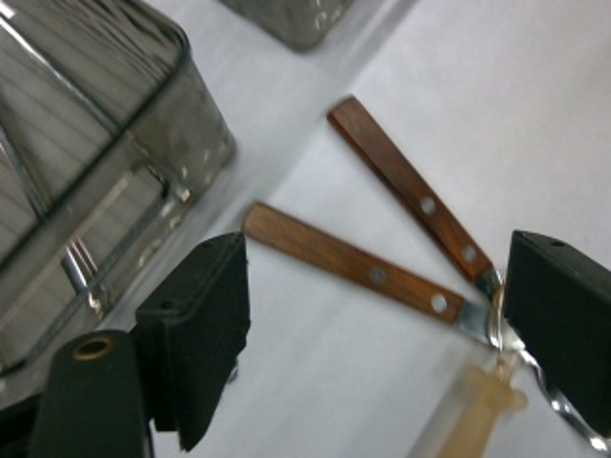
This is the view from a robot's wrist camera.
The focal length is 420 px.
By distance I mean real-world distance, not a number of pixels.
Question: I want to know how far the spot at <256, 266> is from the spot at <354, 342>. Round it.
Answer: 2 inches

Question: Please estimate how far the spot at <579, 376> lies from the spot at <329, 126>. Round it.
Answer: 6 inches

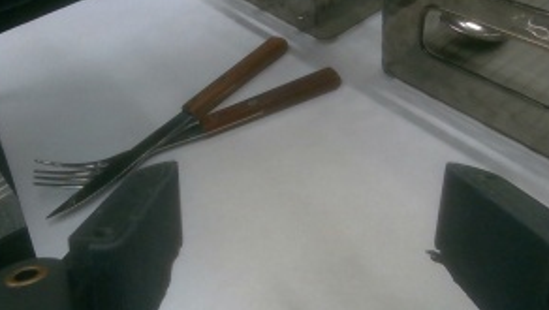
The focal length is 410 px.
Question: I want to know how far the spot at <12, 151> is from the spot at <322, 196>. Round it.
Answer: 9 inches

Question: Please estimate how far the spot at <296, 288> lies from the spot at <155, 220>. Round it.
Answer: 5 inches

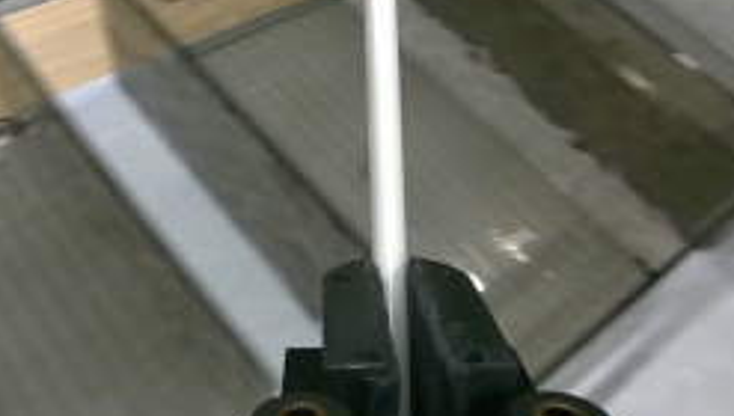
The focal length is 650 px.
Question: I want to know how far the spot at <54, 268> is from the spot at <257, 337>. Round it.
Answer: 4 inches

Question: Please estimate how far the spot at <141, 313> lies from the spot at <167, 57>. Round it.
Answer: 4 inches

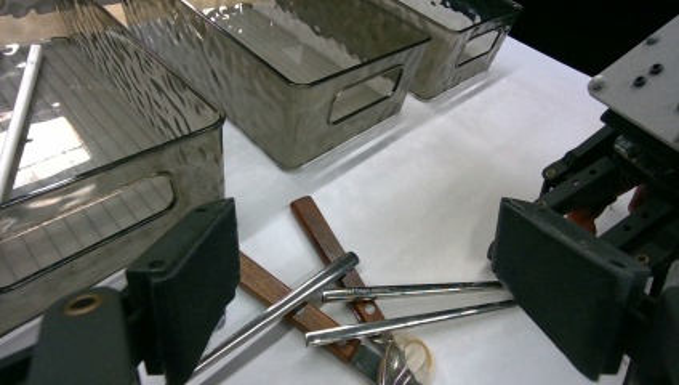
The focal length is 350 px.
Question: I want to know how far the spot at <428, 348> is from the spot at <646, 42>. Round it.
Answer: 7 inches

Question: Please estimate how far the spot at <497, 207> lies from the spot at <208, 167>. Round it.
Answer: 9 inches

